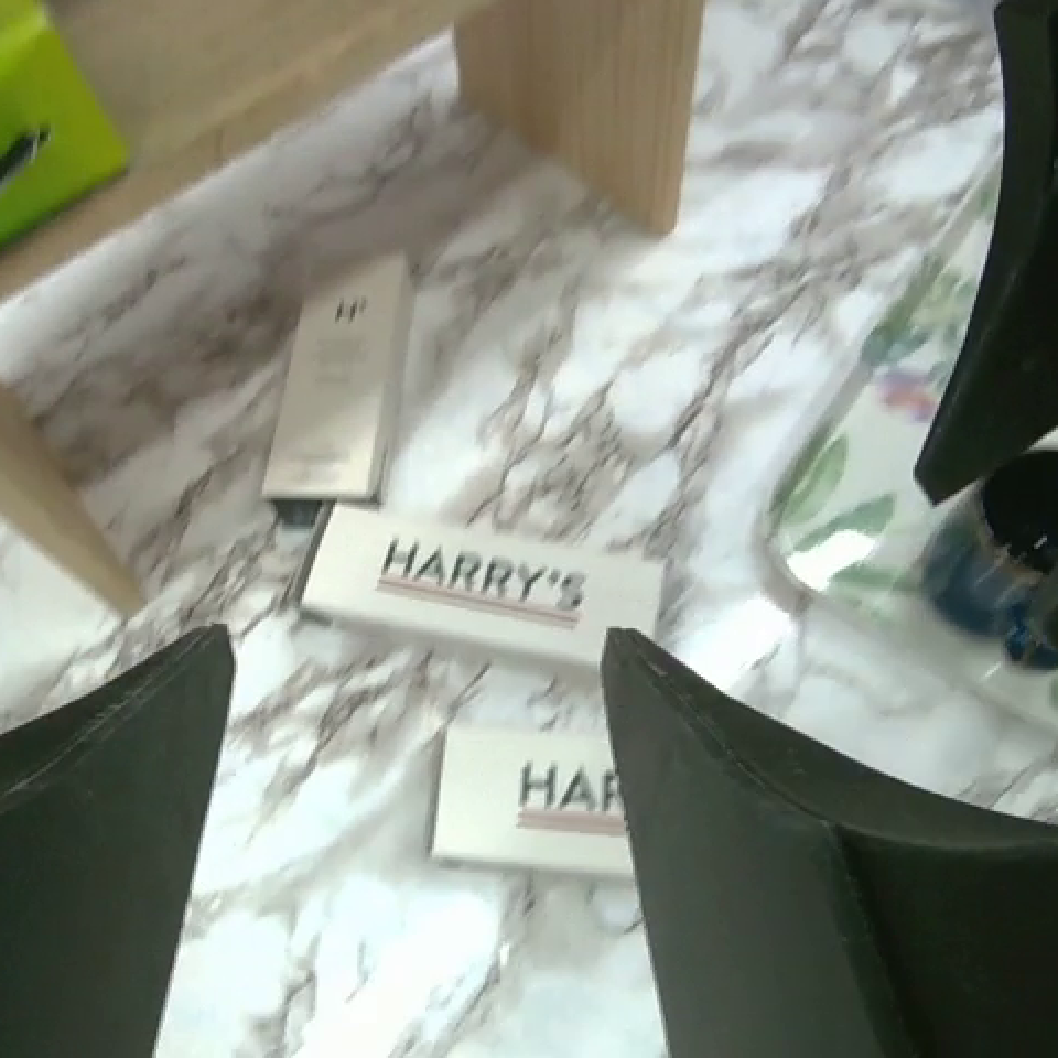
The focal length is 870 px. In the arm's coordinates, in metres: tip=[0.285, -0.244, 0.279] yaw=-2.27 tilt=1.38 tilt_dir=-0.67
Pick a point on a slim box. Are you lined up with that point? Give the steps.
Slim box: at (527, 799)
Where the gripper would land if it went straight down: (505, 858)
Error right in the picture ~ 0.010 m
Error up in the picture ~ 0.024 m
Picture right, in the arm's axes = (cos(yaw), sin(yaw)) = (cos(-2.27), sin(-2.27)) = (-0.644, -0.765)
Picture up, in the arm's axes = (-sin(yaw), cos(yaw)) = (0.765, -0.644)
Move = error right * picture right + error up * picture up = 0.010 * (-0.644, -0.765) + 0.024 * (0.765, -0.644) = (0.012, -0.023) m
Goal = tip + move = (0.285, -0.244) + (0.012, -0.023) = (0.297, -0.267) m
Distance to move = sqrt(0.012**2 + (-0.023)**2) = 0.026 m
Lined up (within 0.02 m)? 0.026 >= 0.02, so no
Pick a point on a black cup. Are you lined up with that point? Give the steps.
Black cup: at (1048, 508)
Where the gripper would land if it went straight down: (505, 858)
Error right in the picture ~ 0.235 m
Error up in the picture ~ 0.131 m
Picture right, in the arm's axes = (cos(yaw), sin(yaw)) = (cos(-2.27), sin(-2.27)) = (-0.644, -0.765)
Picture up, in the arm's axes = (-sin(yaw), cos(yaw)) = (0.765, -0.644)
Move = error right * picture right + error up * picture up = 0.235 * (-0.644, -0.765) + 0.131 * (0.765, -0.644) = (-0.051, -0.264) m
Goal = tip + move = (0.285, -0.244) + (-0.051, -0.264) = (0.234, -0.508) m
Distance to move = sqrt((-0.051)**2 + (-0.264)**2) = 0.269 m
Lined up (within 0.02 m)? 0.269 >= 0.02, so no
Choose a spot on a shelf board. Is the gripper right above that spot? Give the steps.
Shelf board: at (195, 78)
Where the gripper would land if it went straight down: (505, 858)
Error right in the picture ~ -0.093 m
Error up in the picture ~ 0.242 m
Picture right, in the arm's axes = (cos(yaw), sin(yaw)) = (cos(-2.27), sin(-2.27)) = (-0.644, -0.765)
Picture up, in the arm's axes = (-sin(yaw), cos(yaw)) = (0.765, -0.644)
Move = error right * picture right + error up * picture up = -0.093 * (-0.644, -0.765) + 0.242 * (0.765, -0.644) = (0.245, -0.085) m
Goal = tip + move = (0.285, -0.244) + (0.245, -0.085) = (0.530, -0.329) m
Distance to move = sqrt(0.245**2 + (-0.085)**2) = 0.259 m
Lined up (within 0.02 m)? 0.259 >= 0.02, so no
